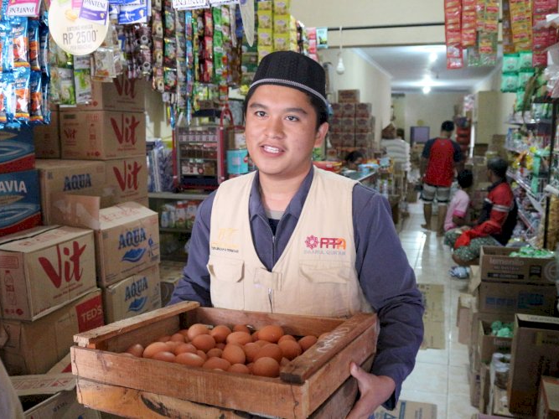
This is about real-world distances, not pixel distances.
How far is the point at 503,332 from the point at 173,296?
232 centimetres

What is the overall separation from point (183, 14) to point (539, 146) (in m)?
4.06

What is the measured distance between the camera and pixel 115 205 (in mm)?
3448

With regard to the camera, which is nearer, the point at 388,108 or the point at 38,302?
the point at 38,302

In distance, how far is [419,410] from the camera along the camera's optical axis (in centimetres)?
286

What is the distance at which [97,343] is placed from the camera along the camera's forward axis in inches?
45.6

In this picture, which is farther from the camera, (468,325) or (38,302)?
(468,325)

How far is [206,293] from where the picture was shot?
1776 millimetres

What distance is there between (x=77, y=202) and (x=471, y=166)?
34.1 feet

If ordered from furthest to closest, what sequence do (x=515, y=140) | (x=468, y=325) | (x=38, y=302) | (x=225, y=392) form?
(x=515, y=140)
(x=468, y=325)
(x=38, y=302)
(x=225, y=392)

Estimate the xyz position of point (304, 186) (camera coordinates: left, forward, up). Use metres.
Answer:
(-0.08, 1.60, 0.07)

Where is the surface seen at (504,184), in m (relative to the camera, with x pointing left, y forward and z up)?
(-2.49, 5.74, 0.27)

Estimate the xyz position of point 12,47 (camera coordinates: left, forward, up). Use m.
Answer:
(1.15, 2.29, 0.70)

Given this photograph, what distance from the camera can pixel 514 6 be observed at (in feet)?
13.6

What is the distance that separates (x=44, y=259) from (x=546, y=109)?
180 inches

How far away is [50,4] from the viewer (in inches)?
88.3

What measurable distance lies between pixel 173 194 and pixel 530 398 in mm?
3152

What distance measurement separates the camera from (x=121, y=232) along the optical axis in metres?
3.12

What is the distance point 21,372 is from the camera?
2563 mm

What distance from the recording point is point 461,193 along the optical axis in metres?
7.48

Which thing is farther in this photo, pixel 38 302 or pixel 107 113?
pixel 107 113

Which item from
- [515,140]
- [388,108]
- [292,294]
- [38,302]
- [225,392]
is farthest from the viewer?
[388,108]

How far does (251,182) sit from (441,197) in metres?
8.10
